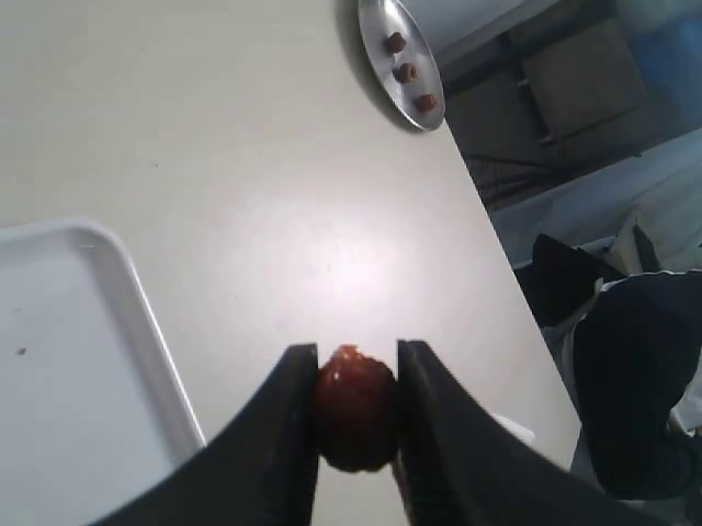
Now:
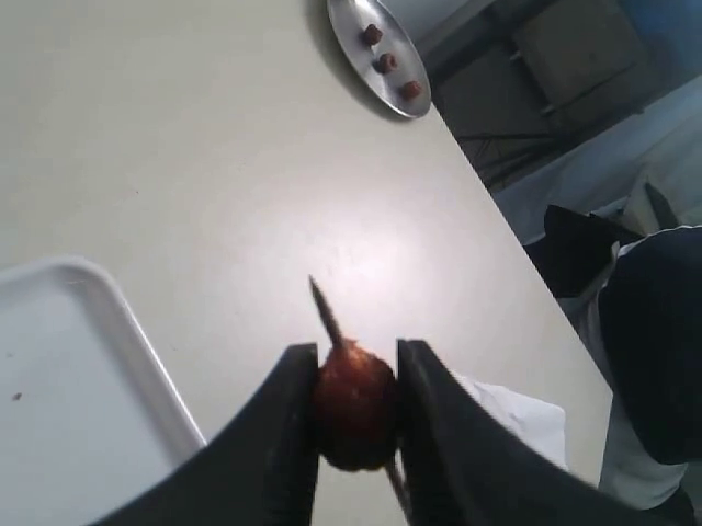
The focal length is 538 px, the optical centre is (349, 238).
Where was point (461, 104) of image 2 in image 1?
[464, 123]
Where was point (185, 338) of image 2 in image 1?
[186, 315]
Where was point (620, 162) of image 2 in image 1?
[611, 201]
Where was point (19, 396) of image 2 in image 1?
[22, 351]
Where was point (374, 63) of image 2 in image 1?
[394, 70]
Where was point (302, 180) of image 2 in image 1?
[313, 176]
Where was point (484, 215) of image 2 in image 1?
[480, 234]
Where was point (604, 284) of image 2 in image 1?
[583, 317]
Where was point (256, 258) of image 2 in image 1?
[261, 246]
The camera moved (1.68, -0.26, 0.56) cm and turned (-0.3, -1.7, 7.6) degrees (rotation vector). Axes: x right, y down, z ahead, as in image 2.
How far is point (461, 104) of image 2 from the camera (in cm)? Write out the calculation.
In image 1: (464, 123)
Lens distortion: small
With the camera's turn undone = (464, 123) rotated by (0.3, 1.7, -7.6) degrees = (464, 104)
Parallax in x = 464 - 461 = 3 px, too small to triangulate
Depth: about 274.4 cm
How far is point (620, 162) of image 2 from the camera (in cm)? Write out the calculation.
In image 1: (611, 201)
Lens distortion: small
With the camera's turn undone = (611, 201) rotated by (0.3, 1.7, -7.6) degrees = (624, 162)
Parallax in x = 624 - 620 = 4 px, too small to triangulate
Depth: about 187.9 cm
